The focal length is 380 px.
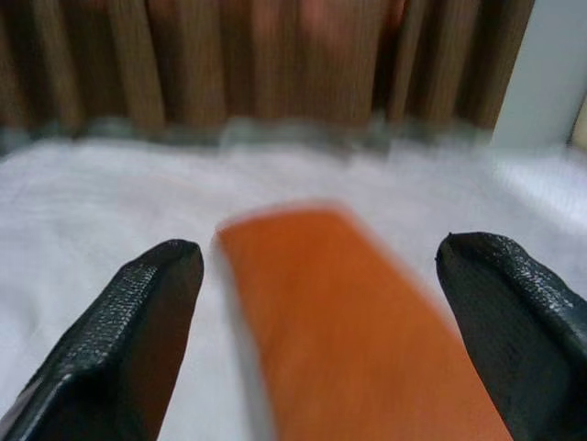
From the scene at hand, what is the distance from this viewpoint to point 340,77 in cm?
88.2

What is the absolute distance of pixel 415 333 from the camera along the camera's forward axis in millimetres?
330

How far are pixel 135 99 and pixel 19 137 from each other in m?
0.309

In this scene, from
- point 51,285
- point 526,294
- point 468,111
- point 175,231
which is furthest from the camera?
point 468,111

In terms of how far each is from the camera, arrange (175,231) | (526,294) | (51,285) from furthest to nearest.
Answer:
(175,231) → (51,285) → (526,294)

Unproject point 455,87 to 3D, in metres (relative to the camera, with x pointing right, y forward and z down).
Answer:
(0.418, 0.962, -0.347)

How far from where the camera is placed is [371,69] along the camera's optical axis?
2.866 feet

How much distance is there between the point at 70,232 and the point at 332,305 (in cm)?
49.5

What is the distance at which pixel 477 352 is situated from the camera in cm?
8.1

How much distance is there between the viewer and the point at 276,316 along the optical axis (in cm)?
37.9

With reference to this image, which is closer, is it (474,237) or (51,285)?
(474,237)

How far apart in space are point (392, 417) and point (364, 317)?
0.095m

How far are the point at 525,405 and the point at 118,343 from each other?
7.2 centimetres

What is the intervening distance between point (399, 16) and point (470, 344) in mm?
974

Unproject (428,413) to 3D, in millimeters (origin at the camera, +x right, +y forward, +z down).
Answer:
(98, 270, 142)

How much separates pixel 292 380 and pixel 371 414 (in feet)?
0.233

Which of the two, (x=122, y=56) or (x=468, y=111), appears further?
(x=468, y=111)

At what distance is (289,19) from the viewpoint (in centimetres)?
87.9

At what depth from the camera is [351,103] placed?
0.899 metres

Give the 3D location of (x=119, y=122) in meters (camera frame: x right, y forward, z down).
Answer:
(-0.448, 0.937, -0.249)

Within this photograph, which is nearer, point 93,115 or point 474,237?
point 474,237

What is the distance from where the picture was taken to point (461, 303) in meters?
0.088

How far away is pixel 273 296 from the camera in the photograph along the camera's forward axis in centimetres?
40.5
